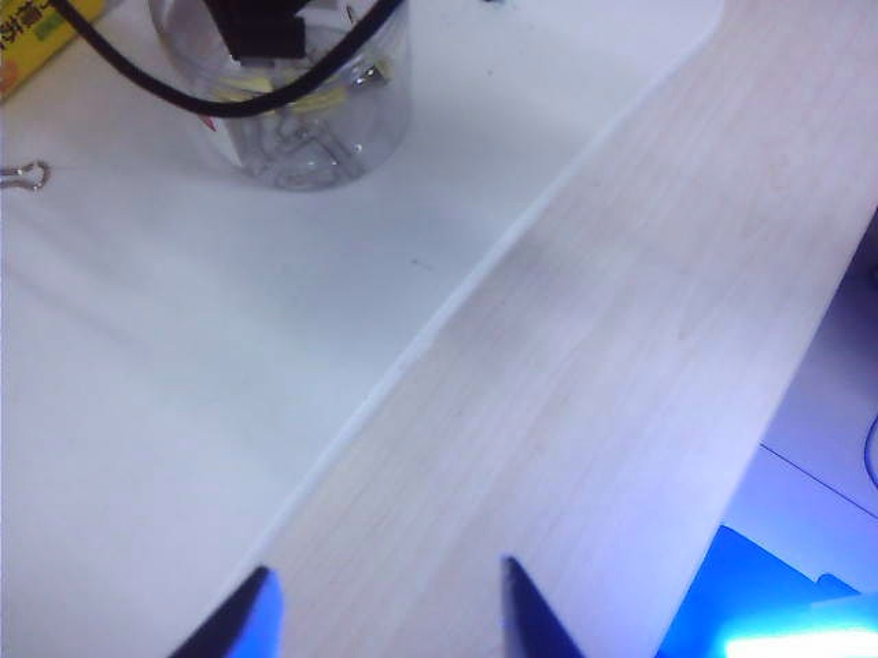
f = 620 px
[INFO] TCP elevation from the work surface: 0.141 meters
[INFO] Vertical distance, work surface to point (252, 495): 0.000 meters
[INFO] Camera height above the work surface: 0.244 meters
